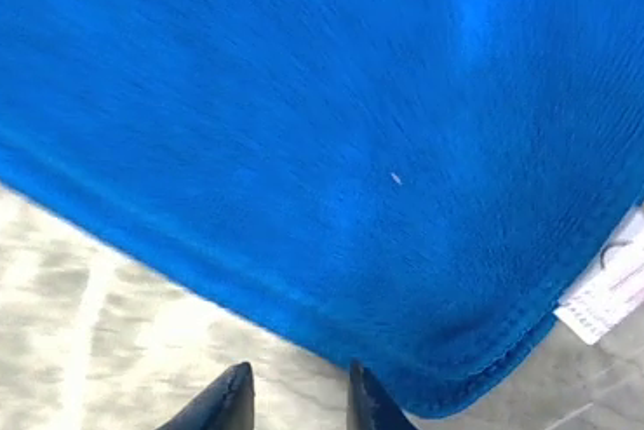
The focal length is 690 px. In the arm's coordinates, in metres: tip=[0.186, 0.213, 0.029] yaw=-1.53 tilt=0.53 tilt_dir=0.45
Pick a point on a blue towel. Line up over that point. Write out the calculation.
Blue towel: pixel (368, 110)
Going straight down, the gripper lands at: (318, 344)
Offset right in the picture ≈ 0.012 m
Offset up in the picture ≈ 0.056 m
Picture right, in the arm's axes = (cos(yaw), sin(yaw)) = (cos(-1.53), sin(-1.53)) = (0.041, -0.999)
Picture up, in the arm's axes = (-sin(yaw), cos(yaw)) = (0.999, 0.041)
Move = offset right · picture right + offset up · picture up = 0.012 · (0.041, -0.999) + 0.056 · (0.999, 0.041) = (0.056, -0.010) m
New position = tip + move = (0.186, 0.213) + (0.056, -0.010) = (0.242, 0.203) m
Length of the move = √(0.056² + (-0.010)²) = 0.057 m
Lined up before the move (within 0.02 m)? 0.057 ≥ 0.02, so no
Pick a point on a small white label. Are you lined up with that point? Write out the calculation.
Small white label: pixel (643, 256)
Going straight down, the gripper lands at: (318, 344)
Offset right in the picture ≈ 0.070 m
Offset up in the picture ≈ 0.027 m
Picture right, in the arm's axes = (cos(yaw), sin(yaw)) = (cos(-1.53), sin(-1.53)) = (0.041, -0.999)
Picture up, in the arm's axes = (-sin(yaw), cos(yaw)) = (0.999, 0.041)
Move = offset right · picture right + offset up · picture up = 0.070 · (0.041, -0.999) + 0.027 · (0.999, 0.041) = (0.030, -0.069) m
New position = tip + move = (0.186, 0.213) + (0.030, -0.069) = (0.216, 0.144) m
Length of the move = √(0.030² + (-0.069)²) = 0.075 m
Lined up (within 0.02 m)? 0.075 ≥ 0.02, so no
